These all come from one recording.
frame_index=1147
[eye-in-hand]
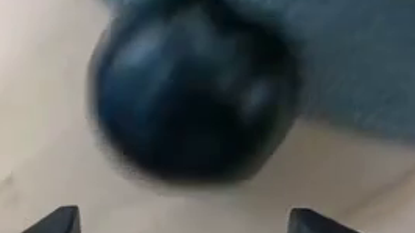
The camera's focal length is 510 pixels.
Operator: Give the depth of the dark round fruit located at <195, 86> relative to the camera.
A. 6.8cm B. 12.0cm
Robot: B.
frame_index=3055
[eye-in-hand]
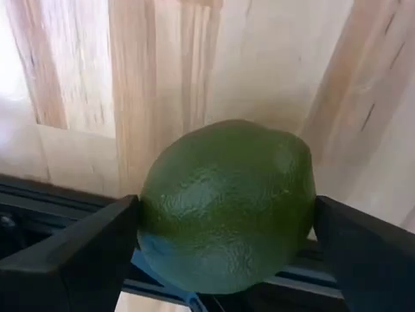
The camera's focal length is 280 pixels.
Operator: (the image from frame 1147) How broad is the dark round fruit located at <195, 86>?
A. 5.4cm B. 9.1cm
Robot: A.
